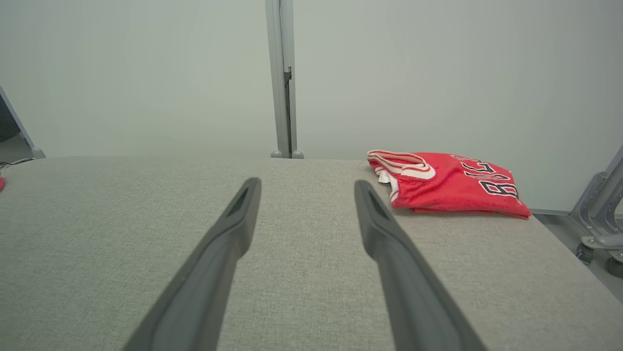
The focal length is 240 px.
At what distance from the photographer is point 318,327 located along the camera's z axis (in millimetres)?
205

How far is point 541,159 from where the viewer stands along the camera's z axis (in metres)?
0.70

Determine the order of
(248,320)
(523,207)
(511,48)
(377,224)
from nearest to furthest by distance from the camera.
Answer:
(377,224)
(248,320)
(523,207)
(511,48)

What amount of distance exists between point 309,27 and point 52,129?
99.3 cm

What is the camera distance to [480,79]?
2.016 ft

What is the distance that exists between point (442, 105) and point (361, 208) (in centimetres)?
69.3

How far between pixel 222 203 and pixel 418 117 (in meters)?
0.59

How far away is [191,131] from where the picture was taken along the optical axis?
2.549 ft

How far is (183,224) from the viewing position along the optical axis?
1.006ft

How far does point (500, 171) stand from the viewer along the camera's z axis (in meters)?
0.38

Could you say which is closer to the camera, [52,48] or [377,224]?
[377,224]

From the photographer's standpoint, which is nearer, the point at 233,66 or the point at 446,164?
the point at 446,164

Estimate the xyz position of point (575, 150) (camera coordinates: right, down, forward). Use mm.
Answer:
(801, -64, 675)

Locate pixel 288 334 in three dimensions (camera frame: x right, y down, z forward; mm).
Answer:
(-18, 140, 201)

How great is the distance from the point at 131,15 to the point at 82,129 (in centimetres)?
46.7

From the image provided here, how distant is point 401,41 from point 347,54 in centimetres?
13.6

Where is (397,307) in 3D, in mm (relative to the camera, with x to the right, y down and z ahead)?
(24, 37, 63)

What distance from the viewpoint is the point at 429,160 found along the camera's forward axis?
391 mm

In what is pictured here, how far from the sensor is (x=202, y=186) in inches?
15.19

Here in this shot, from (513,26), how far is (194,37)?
806 millimetres

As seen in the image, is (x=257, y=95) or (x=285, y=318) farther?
(x=257, y=95)

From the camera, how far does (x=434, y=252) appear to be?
0.898 feet

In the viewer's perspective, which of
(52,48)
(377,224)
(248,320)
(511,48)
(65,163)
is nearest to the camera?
(377,224)
